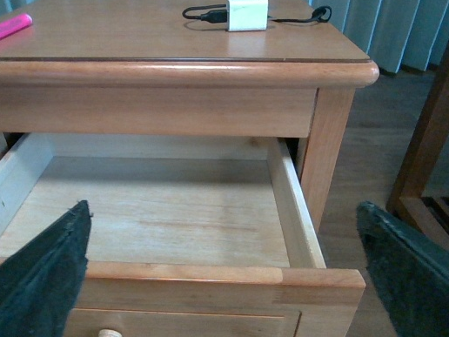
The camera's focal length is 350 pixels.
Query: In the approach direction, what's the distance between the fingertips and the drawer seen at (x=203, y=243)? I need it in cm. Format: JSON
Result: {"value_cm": 20}
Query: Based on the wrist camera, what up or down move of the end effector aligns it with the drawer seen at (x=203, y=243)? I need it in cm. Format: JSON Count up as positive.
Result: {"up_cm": -24}
